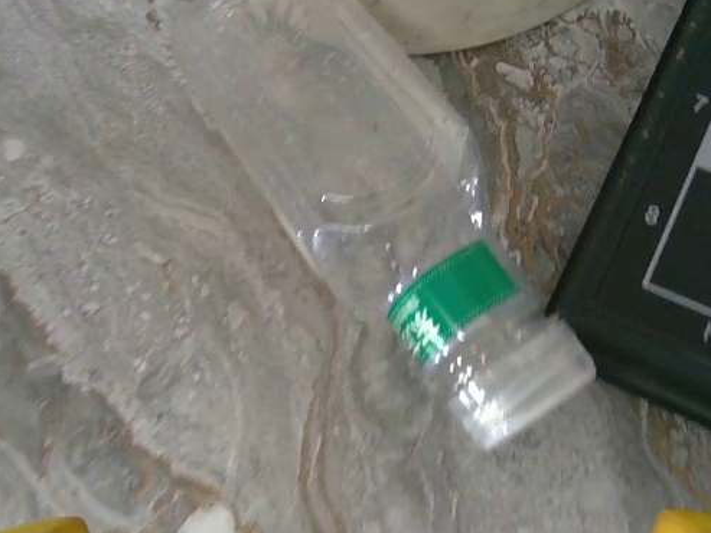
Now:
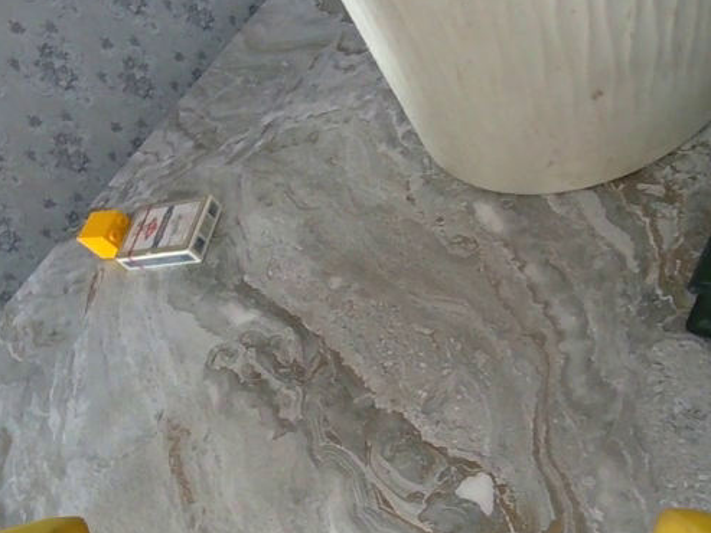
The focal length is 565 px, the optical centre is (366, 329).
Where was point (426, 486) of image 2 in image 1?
[133, 519]
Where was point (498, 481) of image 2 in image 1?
[242, 520]
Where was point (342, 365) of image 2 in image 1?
[13, 300]
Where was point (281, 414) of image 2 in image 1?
out of view
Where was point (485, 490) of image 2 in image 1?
[222, 532]
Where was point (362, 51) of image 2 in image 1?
out of view
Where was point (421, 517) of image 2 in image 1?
out of view
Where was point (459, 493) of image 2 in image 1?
out of view
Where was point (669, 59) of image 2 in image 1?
out of view
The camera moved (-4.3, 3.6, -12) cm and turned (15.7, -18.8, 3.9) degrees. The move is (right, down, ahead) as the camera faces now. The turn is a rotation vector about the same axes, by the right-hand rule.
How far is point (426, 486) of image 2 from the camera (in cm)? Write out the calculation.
In image 1: (133, 519)
Lens distortion: small
Without the rotation = (133, 519) rotated by (-15.7, 18.8, -3.9) degrees = (333, 702)
Shift in y = 702 - 486 = 216 px
Pixels from centre = 702 - 329 = 373 px
Depth = (focal length * move down - pixels from centre * move ahead) / shift = (565 * 3.6 - 373 * (-12)) / 216 = (2034 - (-4476)) / 216 = 6510 / 216 = 30.1 cm
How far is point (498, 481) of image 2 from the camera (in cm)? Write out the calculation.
In image 1: (242, 520)
Lens distortion: small
Without the rotation = (242, 520) rotated by (-15.7, 18.8, -3.9) degrees = (447, 715)
Shift in y = 715 - 481 = 234 px
Pixels from centre = 715 - 329 = 386 px
Depth = (focal length * move down - pixels from centre * move ahead) / shift = (565 * 3.6 - 386 * (-12)) / 234 = (2034 - (-4632)) / 234 = 6666 / 234 = 28.5 cm
